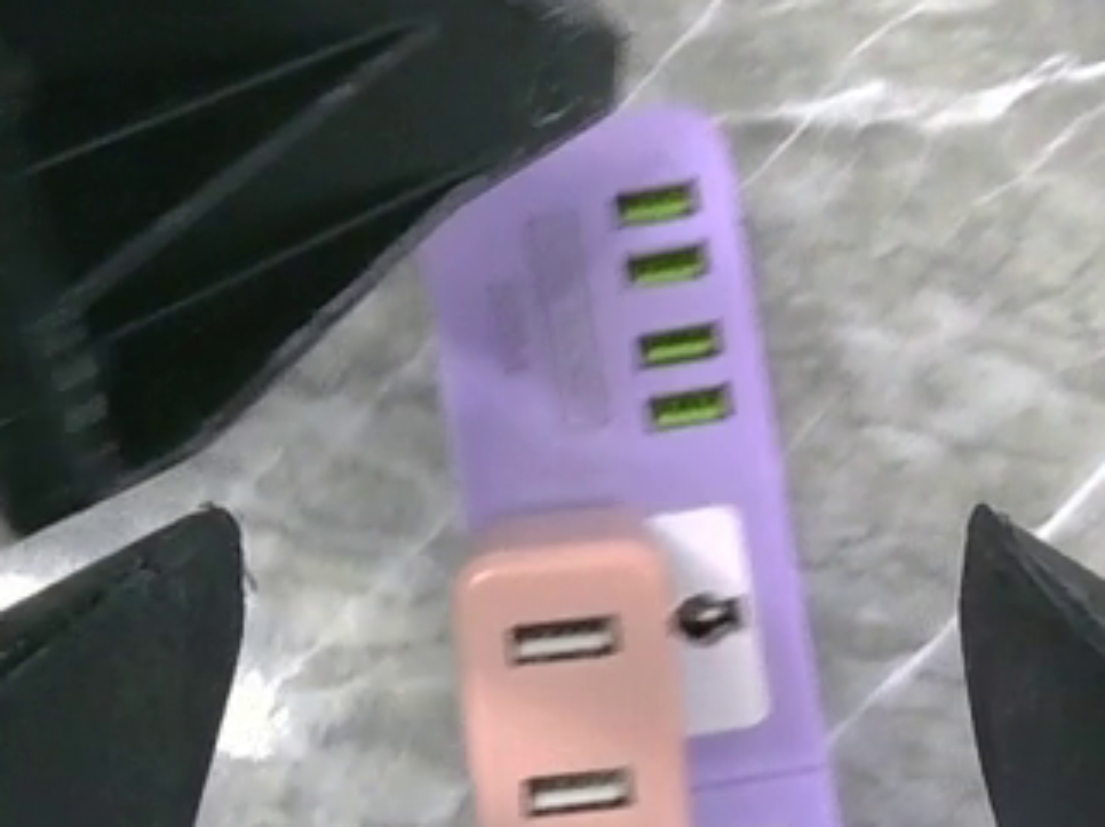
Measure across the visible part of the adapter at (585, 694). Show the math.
Actual size ≈ 2.6 cm
Edge pixels: (461, 706), (679, 686)
Apparent size = √((679 − 461)² + (706 − 686)²) = 219 px
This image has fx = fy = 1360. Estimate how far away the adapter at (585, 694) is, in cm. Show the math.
Depth = focal length × actual size / apparent size = 1360 × 2.6 / 219 = 16.1 cm
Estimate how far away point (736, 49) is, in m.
0.237
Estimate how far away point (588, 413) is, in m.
0.204
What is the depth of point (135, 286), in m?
0.123
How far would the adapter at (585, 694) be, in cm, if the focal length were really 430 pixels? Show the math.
Depth = focal length × actual size / apparent size = 430 × 2.6 / 219 = 5.1 cm
